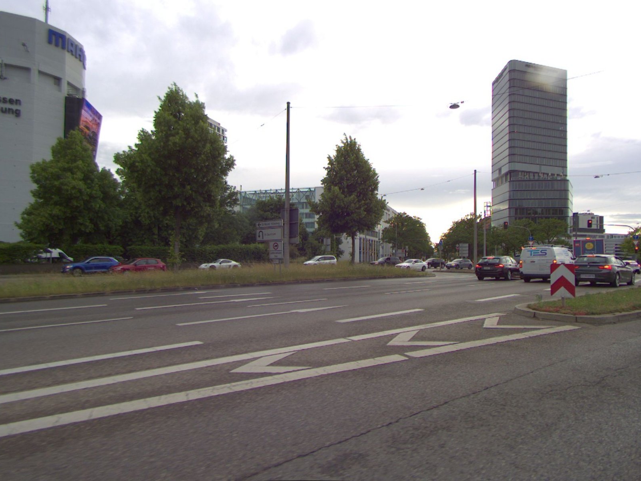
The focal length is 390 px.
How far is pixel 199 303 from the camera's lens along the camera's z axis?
10916mm

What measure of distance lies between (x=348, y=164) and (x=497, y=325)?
77.2ft

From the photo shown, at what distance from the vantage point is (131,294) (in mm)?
13637

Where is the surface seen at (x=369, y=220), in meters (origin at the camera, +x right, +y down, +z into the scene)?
(3.62, -1.44, 29.21)

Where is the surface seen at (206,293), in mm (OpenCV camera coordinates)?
(-3944, 1766, 13475)

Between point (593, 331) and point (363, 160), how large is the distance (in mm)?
23485

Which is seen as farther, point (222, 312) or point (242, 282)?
point (242, 282)

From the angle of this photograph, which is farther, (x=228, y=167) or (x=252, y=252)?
(x=252, y=252)

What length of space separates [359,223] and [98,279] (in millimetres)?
17923

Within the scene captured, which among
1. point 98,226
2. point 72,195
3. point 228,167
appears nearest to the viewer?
point 228,167

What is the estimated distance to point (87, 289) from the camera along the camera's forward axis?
14.9 meters

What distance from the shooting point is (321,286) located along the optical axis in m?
16.0

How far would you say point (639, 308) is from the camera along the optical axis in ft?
31.8

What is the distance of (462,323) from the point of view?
24.5 ft

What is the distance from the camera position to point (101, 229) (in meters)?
44.4

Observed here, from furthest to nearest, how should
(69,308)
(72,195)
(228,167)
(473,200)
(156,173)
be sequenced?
(473,200) → (72,195) → (228,167) → (156,173) → (69,308)

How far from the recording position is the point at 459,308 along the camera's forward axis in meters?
9.11

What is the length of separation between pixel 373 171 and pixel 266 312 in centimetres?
2371

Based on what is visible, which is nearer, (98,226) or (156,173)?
(156,173)

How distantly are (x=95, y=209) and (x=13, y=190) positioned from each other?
2796 centimetres

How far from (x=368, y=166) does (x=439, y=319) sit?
73.6ft

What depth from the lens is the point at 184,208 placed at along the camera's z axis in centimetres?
2065

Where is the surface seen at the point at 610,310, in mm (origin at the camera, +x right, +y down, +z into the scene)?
(6290, 1466, 8787)
